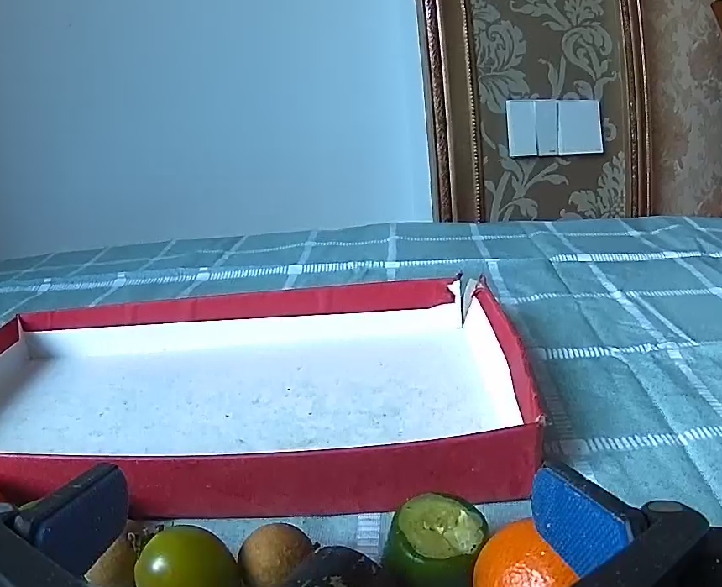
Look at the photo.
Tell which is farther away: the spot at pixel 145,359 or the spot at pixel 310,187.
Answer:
the spot at pixel 310,187
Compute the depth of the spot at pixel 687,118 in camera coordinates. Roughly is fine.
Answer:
42 inches
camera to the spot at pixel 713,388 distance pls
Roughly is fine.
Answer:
12 inches
